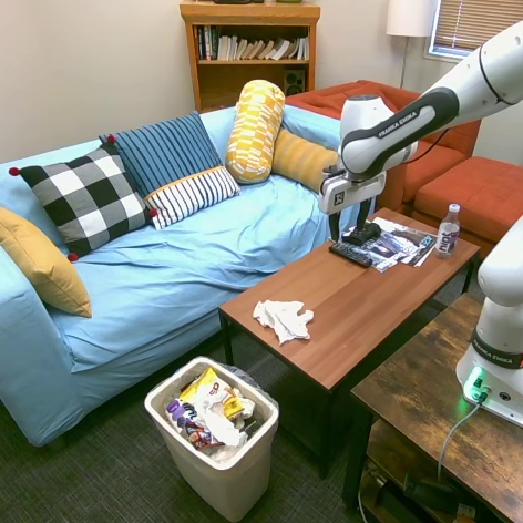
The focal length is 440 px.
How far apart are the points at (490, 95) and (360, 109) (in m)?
0.28
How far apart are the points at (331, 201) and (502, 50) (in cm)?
45.6
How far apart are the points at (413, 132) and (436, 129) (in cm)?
3.7
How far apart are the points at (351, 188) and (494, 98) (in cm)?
39.6
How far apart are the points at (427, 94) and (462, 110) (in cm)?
6.4
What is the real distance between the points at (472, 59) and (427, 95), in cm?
8.6
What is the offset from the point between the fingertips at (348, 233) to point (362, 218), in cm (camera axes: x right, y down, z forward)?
3.7, -3.7, -0.4
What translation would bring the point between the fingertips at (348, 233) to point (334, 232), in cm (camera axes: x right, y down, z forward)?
-4.0, -0.1, -4.0
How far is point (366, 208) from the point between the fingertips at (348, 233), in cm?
7.7
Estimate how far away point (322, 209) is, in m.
1.02
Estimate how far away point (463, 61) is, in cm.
72.5
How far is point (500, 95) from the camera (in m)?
0.70
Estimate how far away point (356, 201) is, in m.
1.06
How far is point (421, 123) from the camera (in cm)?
75.6
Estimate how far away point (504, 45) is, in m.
0.66
